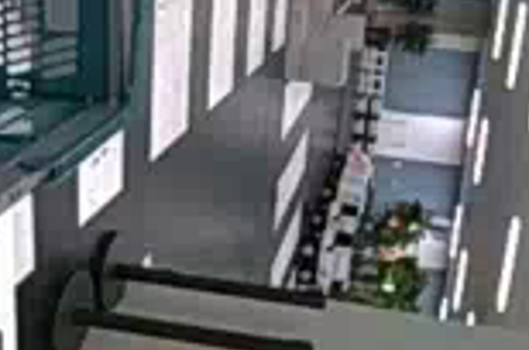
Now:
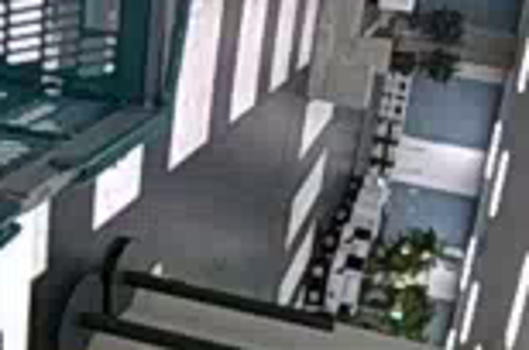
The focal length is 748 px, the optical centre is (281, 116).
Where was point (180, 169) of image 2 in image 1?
[162, 160]
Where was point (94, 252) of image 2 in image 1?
[82, 248]
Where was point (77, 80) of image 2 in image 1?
[42, 82]
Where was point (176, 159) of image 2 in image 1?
[158, 150]
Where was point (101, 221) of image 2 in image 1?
[86, 217]
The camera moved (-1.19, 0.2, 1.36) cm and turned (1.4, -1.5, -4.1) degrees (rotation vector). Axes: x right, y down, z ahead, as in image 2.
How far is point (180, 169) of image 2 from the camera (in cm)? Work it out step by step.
Match in image 1: (162, 160)
Lens distortion: small
Without the rotation = (162, 160) rotated by (-1.4, 1.5, 4.1) degrees = (178, 170)
Shift in x = 178 - 180 = -2 px, too small to triangulate
Estimated depth ≈ 357.0 cm
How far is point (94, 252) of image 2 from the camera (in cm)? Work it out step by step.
Match in image 1: (82, 248)
Lens distortion: small
Without the rotation = (82, 248) rotated by (-1.4, 1.5, 4.1) degrees = (92, 252)
Shift in x = 92 - 94 = -2 px, too small to triangulate
Estimated depth ≈ 274.1 cm
